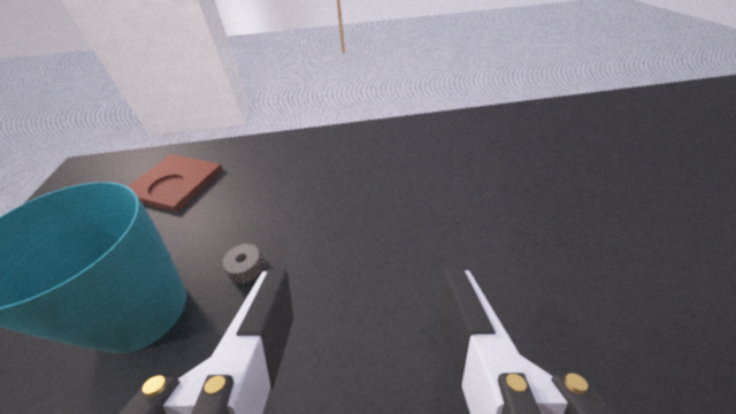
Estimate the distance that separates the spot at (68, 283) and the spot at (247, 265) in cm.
11.6 cm
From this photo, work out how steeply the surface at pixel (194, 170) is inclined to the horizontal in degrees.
0°
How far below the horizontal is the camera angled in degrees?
45°
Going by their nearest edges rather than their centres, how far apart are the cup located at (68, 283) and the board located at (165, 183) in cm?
8.2 cm
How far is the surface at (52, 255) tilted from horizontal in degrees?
81°
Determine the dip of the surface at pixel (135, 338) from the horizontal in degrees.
78°
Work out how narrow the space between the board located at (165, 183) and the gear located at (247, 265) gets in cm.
10.9 cm
